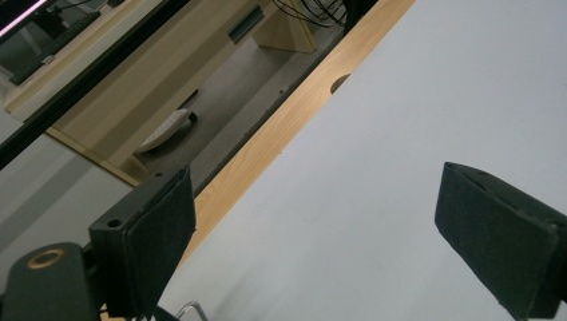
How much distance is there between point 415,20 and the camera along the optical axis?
404 millimetres

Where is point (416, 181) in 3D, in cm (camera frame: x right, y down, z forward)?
(12.3, 2.0, 27.0)

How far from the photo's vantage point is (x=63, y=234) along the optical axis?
3.876 ft

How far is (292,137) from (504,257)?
0.35 meters

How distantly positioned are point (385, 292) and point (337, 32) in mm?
1685

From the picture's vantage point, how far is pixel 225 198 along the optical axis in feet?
1.33

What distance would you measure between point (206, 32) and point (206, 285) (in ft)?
3.98

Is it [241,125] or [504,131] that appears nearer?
[504,131]

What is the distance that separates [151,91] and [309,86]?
987 millimetres

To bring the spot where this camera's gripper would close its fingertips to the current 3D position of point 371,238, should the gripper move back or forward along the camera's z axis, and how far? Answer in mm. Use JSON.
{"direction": "forward", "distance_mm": 145}

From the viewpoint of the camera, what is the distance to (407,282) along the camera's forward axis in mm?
225

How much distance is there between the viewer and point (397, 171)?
284mm

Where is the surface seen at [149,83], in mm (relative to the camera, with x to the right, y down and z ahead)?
(-567, -320, 1209)

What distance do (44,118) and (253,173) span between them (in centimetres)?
71.8

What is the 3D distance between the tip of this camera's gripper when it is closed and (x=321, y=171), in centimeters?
21.7

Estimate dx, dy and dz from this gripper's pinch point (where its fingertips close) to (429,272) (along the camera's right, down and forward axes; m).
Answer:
(0.102, 0.079, 0.109)

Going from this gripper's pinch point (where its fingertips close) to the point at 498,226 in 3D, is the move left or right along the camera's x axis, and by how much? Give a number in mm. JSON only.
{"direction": "right", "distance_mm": 43}

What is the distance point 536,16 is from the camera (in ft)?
1.02

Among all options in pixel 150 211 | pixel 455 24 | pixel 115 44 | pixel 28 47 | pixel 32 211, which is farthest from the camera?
pixel 28 47

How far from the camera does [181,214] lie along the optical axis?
0.09 m

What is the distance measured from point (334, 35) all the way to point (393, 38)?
139.5 cm

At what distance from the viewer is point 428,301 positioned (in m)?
0.21

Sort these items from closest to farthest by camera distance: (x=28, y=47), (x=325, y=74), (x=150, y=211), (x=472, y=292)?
(x=150, y=211) < (x=472, y=292) < (x=325, y=74) < (x=28, y=47)

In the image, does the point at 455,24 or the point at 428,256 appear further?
the point at 455,24

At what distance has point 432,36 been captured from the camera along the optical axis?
1.211ft

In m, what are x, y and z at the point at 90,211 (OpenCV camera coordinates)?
(-0.821, 0.219, 1.216)
